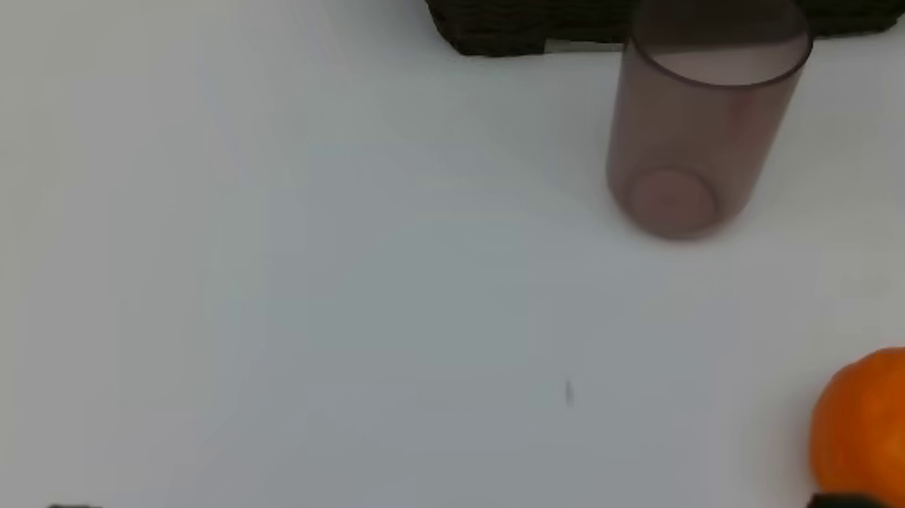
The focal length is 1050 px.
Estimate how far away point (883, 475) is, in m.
0.357
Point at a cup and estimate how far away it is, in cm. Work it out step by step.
Location: (703, 106)
Endpoints: (620, 72), (773, 136)
Apparent size = sqrt((773 - 620)^2 + (136 - 72)^2) = 166 px
Real size ≈ 6.5 cm
Distance = focal length * real size / apparent size = 1050 * 6.5 / 166 = 41.1 cm
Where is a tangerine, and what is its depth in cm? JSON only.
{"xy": [904, 437], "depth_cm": 35.8}
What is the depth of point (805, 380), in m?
0.424
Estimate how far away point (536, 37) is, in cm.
53.1
